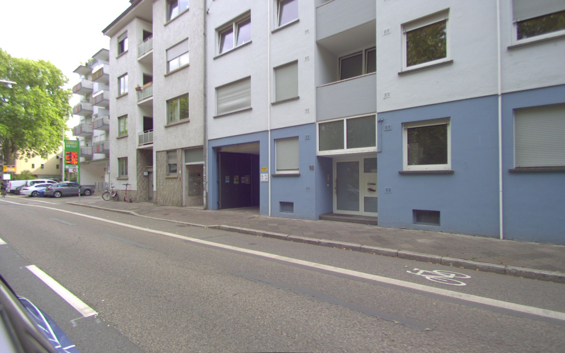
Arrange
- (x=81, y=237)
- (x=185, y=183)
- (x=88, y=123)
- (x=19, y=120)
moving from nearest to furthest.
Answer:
(x=81, y=237) < (x=185, y=183) < (x=88, y=123) < (x=19, y=120)

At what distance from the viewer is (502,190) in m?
6.84

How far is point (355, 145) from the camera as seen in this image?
9.40 metres

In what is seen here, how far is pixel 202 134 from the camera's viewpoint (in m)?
14.6

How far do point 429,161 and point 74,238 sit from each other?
33.0 ft

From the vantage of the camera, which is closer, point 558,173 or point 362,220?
point 558,173

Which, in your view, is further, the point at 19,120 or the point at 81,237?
the point at 19,120

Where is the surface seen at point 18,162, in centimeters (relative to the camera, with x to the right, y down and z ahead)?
(-6495, -309, 7357)

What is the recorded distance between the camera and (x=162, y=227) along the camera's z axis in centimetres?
1069

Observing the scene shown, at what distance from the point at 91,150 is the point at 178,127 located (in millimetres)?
25571

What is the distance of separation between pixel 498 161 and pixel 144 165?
1906 centimetres

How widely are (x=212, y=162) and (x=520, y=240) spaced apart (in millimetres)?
11626

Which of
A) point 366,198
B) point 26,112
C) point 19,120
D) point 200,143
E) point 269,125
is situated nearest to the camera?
point 366,198

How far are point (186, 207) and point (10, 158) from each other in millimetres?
69360

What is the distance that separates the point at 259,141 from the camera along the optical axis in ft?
39.6

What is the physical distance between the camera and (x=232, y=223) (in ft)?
34.5

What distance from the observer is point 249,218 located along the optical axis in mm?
11617

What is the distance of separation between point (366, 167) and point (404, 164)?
1994 mm

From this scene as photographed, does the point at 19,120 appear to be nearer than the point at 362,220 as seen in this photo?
No

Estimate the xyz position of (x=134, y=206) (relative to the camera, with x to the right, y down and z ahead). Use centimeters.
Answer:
(-867, 181, 1772)

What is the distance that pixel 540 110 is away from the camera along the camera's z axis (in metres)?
6.50

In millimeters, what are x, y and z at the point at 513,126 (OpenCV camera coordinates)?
(5387, -1084, 6718)

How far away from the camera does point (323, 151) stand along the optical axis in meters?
10.2
